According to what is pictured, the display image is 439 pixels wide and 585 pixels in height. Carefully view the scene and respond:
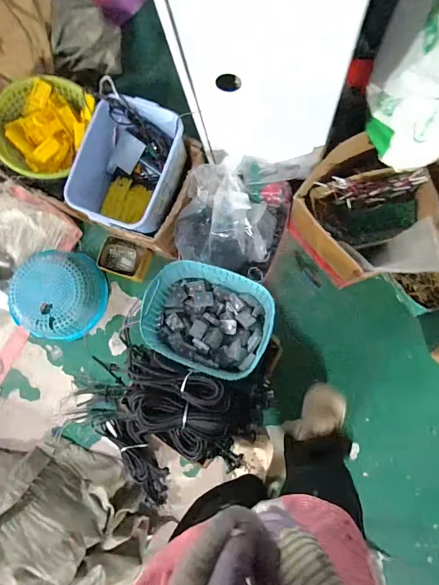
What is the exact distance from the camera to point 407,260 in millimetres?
846

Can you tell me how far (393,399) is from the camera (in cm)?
109.6

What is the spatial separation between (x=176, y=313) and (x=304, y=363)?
1.626ft

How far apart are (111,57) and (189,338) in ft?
3.40

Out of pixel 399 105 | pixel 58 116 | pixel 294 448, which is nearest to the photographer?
pixel 399 105

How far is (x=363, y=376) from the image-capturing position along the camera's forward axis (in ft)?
3.66

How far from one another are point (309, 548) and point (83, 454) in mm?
1014

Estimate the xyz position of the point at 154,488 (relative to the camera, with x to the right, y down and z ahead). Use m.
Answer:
(-0.200, 0.603, 1.102)

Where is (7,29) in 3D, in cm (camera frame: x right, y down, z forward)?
(-66.2, -82.1, 111.9)

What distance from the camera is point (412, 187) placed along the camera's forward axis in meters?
1.02

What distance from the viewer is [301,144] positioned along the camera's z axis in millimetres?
949

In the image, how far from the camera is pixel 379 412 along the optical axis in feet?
3.60

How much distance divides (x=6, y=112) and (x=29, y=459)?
1.06 m

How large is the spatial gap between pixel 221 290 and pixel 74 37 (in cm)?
101.8

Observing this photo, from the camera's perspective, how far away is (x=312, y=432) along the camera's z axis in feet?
3.19

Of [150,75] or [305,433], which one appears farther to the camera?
[150,75]

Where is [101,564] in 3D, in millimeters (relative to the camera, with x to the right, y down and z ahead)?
(-325, 751, 991)

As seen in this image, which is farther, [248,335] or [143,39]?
[143,39]

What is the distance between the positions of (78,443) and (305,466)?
726mm

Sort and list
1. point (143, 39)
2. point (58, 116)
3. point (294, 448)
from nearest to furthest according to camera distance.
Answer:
point (294, 448)
point (58, 116)
point (143, 39)

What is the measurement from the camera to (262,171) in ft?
3.52

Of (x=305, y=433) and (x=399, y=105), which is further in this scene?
(x=305, y=433)

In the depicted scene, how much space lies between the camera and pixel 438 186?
102.6 centimetres
